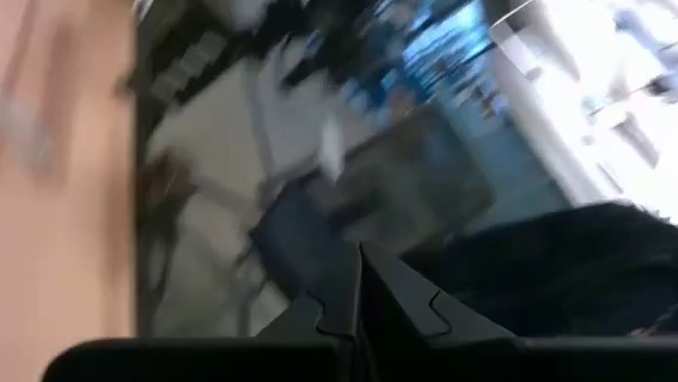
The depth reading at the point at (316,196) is 1.43 metres.
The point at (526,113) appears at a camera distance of 3.54 metres.
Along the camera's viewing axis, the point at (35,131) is 0.30 metres out.
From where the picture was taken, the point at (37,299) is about 0.24 metres away.
